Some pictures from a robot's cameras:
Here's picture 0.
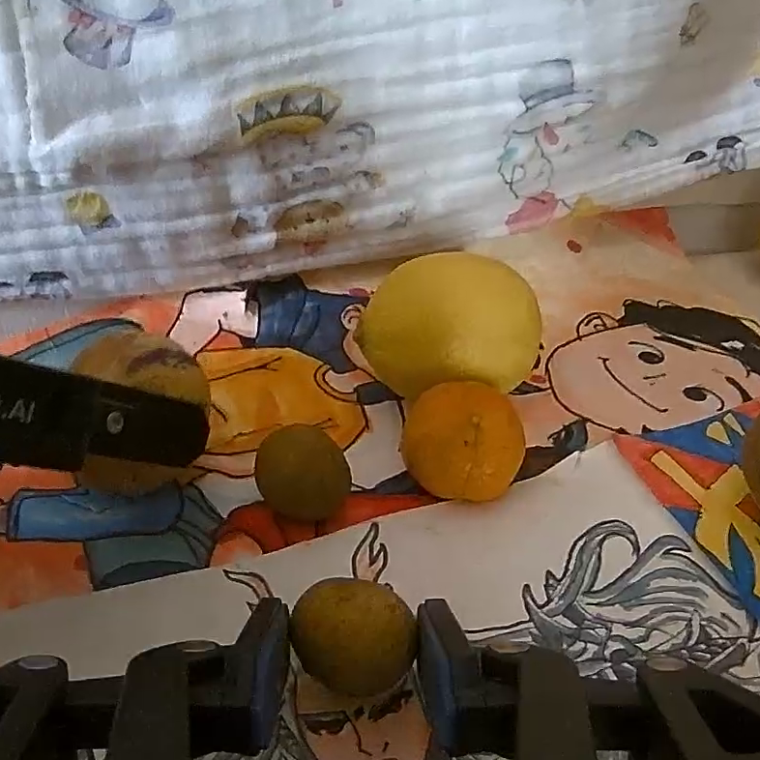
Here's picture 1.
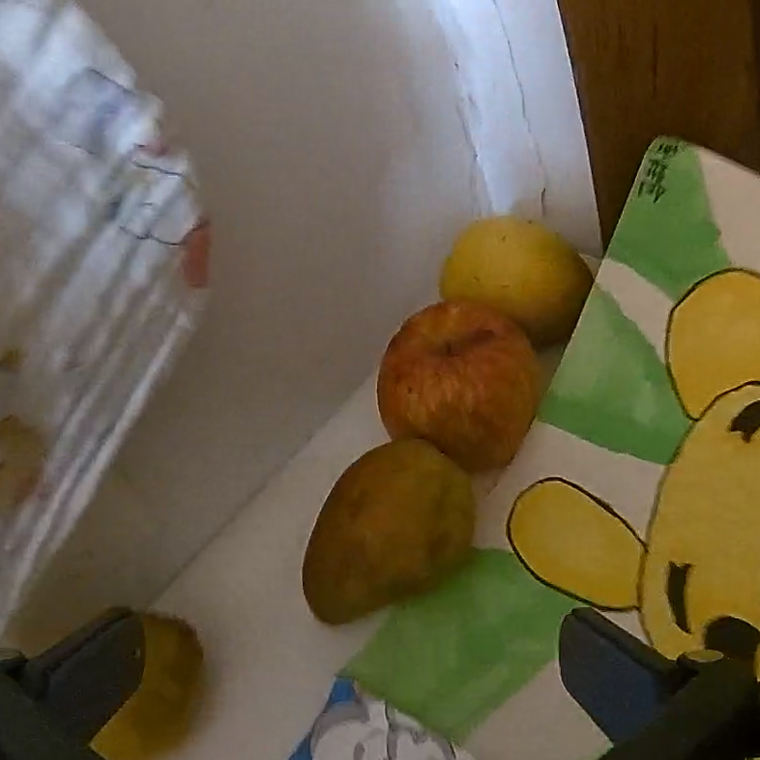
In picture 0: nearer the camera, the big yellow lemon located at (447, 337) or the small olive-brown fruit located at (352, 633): The small olive-brown fruit
